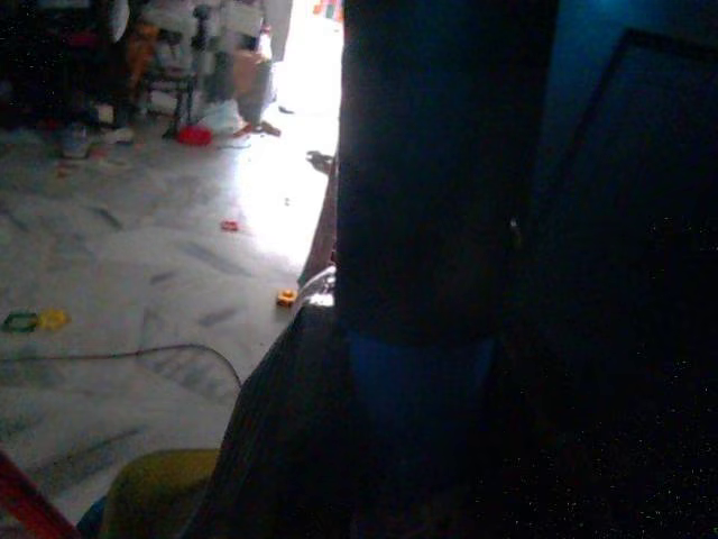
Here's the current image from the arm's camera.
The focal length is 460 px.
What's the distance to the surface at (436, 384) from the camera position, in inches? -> Approx. 2.5 in
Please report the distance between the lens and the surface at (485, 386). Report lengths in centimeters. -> Approx. 6.8 cm
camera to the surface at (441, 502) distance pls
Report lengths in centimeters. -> Approx. 7.0 cm
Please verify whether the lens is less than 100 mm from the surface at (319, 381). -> Yes
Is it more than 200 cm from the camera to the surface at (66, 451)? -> No
